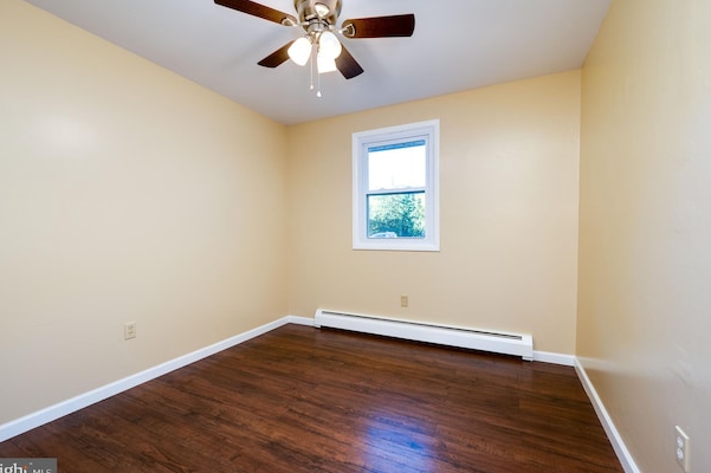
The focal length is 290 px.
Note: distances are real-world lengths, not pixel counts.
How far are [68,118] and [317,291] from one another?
8.73 ft

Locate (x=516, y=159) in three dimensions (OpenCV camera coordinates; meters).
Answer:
(1.47, -0.71, 2.63)

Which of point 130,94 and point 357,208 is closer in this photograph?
point 130,94

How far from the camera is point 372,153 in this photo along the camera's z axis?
3391 mm

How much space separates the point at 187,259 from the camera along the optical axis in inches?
101

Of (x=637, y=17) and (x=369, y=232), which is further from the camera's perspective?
(x=369, y=232)

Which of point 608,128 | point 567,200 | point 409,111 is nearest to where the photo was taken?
point 608,128

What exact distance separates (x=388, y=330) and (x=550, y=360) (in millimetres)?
1473

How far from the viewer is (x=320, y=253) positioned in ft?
11.7

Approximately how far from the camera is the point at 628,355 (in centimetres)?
142

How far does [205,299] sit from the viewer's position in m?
2.72

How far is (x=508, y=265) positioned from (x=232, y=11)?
2.88m

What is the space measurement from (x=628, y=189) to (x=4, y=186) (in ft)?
10.9

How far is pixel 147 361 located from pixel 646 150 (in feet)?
11.1

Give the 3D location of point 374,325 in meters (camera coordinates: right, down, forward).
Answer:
(0.21, 0.98, 3.19)

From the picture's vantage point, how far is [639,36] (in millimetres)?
1341

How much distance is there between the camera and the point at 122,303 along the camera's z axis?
2.12 metres

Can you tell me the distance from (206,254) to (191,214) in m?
0.40

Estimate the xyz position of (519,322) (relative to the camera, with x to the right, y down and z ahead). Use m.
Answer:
(1.51, 0.79, 2.67)

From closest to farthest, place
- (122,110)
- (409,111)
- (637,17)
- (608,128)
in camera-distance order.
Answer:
(637,17)
(608,128)
(122,110)
(409,111)

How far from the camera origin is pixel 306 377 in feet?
7.63

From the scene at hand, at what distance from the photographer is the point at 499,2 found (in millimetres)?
1689
